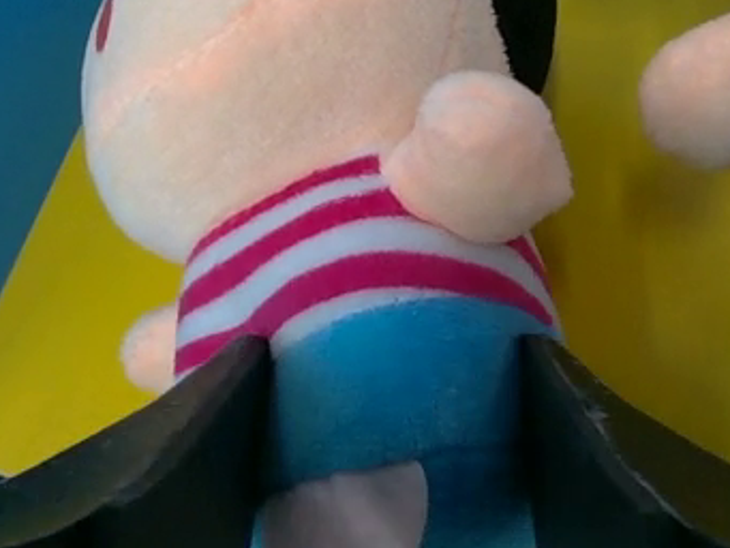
**Question:** Find the depth of point <709, 326>. Roughly is fine.
**Answer:** 7 in

**Question:** Can you tell how far point <337, 146> is from the camera? Roughly is fine.
**Answer:** 6 in

**Question:** Tell me how far into the scene point <185, 469> sits, measured from the camera. Roughly is fine.
**Answer:** 4 in

